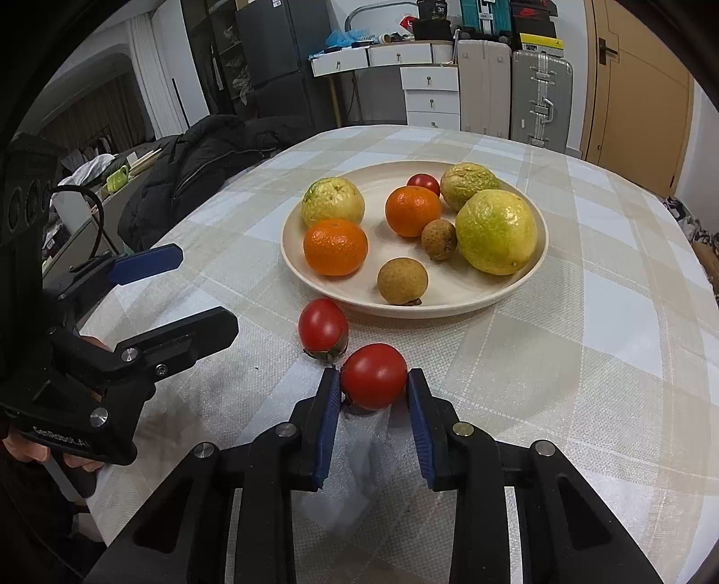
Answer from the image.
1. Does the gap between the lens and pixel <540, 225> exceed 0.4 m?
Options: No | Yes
No
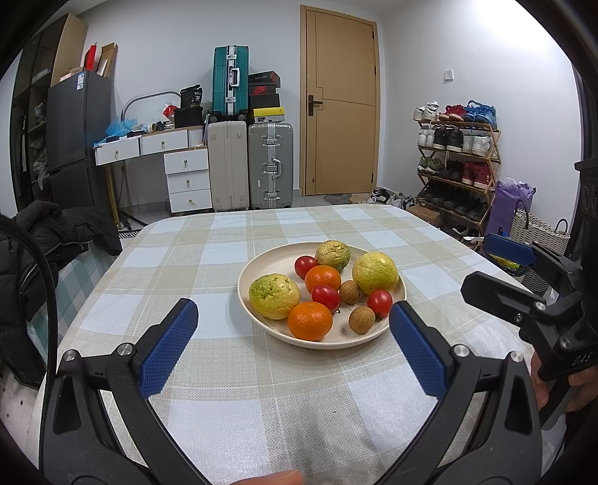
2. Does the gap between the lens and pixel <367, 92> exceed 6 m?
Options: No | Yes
No
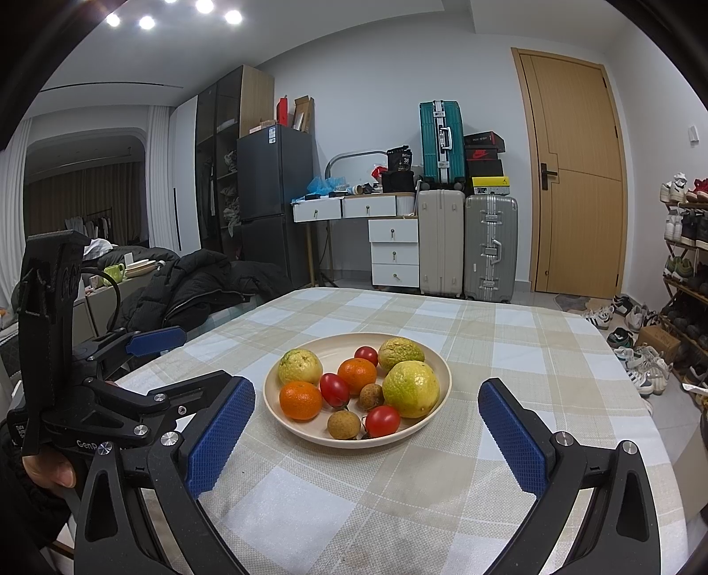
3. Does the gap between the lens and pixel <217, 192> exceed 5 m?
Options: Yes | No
No
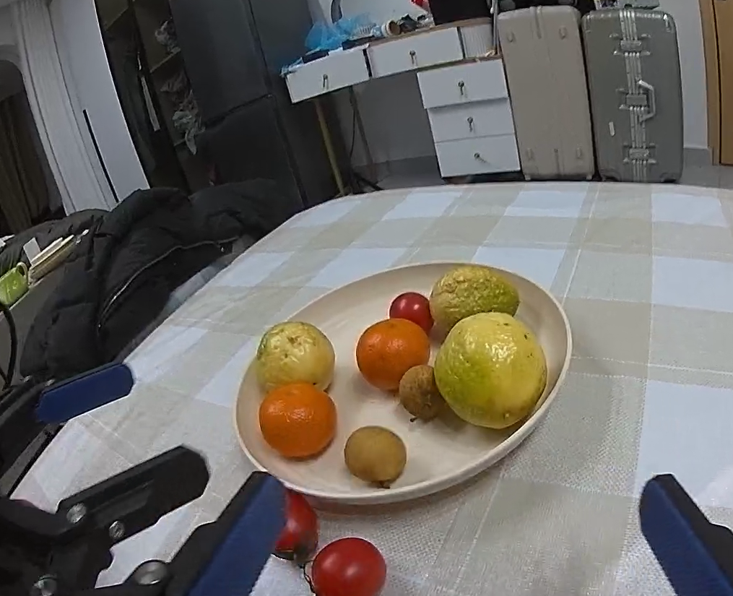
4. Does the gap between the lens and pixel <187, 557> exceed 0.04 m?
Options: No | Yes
Yes
